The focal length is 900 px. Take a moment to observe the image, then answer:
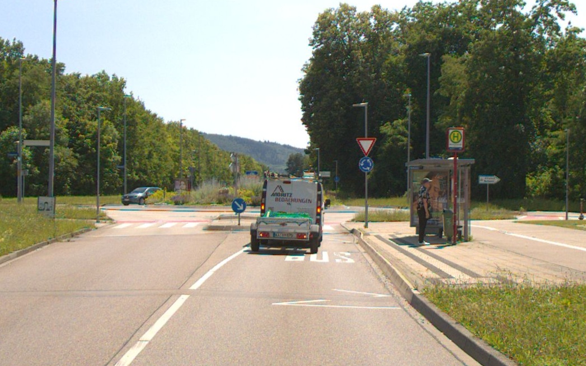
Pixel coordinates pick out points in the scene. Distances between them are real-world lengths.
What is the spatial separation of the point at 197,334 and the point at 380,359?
2.27 m

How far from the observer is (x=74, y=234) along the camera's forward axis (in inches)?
1308

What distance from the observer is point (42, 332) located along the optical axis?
10.0 metres

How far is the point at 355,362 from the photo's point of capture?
8.38m

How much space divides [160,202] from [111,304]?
4983cm

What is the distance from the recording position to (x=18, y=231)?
2770 centimetres

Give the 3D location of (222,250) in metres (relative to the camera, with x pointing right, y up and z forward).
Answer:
(-1.95, -1.78, 25.11)

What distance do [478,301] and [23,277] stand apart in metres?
9.49

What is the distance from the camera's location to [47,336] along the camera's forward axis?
383 inches

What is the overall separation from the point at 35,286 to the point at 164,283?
2.21 m

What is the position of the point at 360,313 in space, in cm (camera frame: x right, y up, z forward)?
(90, -166, 1206)

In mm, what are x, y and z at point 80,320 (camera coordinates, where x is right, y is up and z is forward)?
(-2535, -1573, 10814)

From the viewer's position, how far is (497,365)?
7.97m

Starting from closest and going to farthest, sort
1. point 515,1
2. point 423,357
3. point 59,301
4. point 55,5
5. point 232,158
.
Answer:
point 423,357
point 59,301
point 55,5
point 232,158
point 515,1

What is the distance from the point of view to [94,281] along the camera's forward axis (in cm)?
1614

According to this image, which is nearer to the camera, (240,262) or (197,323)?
(197,323)

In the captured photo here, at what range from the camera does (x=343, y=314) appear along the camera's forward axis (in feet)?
39.2

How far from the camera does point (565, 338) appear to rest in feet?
28.0

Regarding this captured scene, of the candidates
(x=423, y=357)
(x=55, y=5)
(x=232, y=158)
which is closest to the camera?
(x=423, y=357)

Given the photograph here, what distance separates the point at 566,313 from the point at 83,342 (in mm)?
5465

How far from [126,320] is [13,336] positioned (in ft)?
4.74

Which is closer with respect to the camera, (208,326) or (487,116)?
(208,326)
